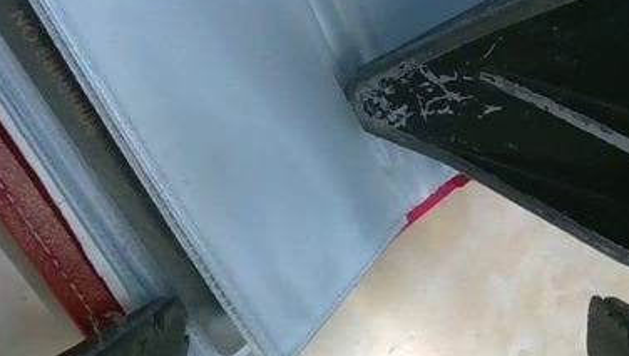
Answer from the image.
Prompt: please estimate depth for the spot at <348, 340>
Measure in centimeters. Reply in plain English.
Response: The camera is 18.7 cm from the spot at <348, 340>.

Prompt: Which of the spot at <611, 19> and the spot at <305, 134> is at the greater distance from the camera? Reply in plain English.
Response: The spot at <305, 134>, I'd say.

Prompt: What's the camera's distance to the spot at <398, 176>? Measure in centimeters. Reply in plain English.
Response: I'd estimate 18.4 cm.

Prompt: Give me the depth of the spot at <412, 211>. Measure in centimeters. Reply in plain English.
Response: Estimated at 18.8 cm.

Prompt: Kindly provide the distance between the spot at <611, 19> and the spot at <412, 211>. Measure in centimeters. Reply in plain English.
Response: I'd say 7.3 cm.

Prompt: How far is the spot at <330, 104> from where the picture was taken? Measure in centimeters. Reply in plain English.
Response: Somewhere near 17.2 cm.

Prompt: Is the spot at <290, 32> less than 7 cm out from the lens?
Response: No.

